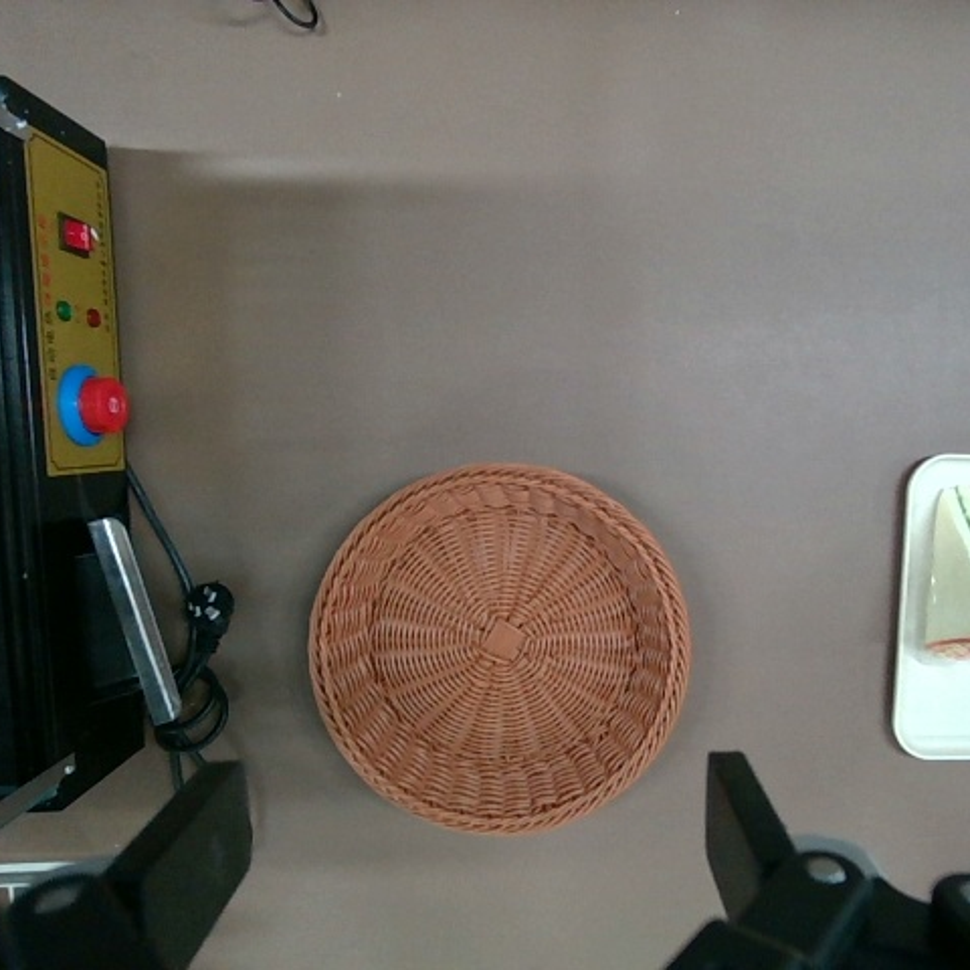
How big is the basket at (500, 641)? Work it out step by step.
Actual span ≈ 29.2 cm
Edge pixels: (310, 649), (690, 649)
Span in the image = 690 − 310 = 380 px
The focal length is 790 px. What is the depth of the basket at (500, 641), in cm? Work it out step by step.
Depth = focal length × actual span / span in the image = 790 × 29.2 / 380 = 60.7 cm
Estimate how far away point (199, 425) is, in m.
0.633
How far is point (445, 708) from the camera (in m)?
0.646
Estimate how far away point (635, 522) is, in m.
0.598
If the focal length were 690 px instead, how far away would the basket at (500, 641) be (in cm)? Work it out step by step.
Depth = focal length × actual span / span in the image = 690 × 29.2 / 380 = 53.0 cm
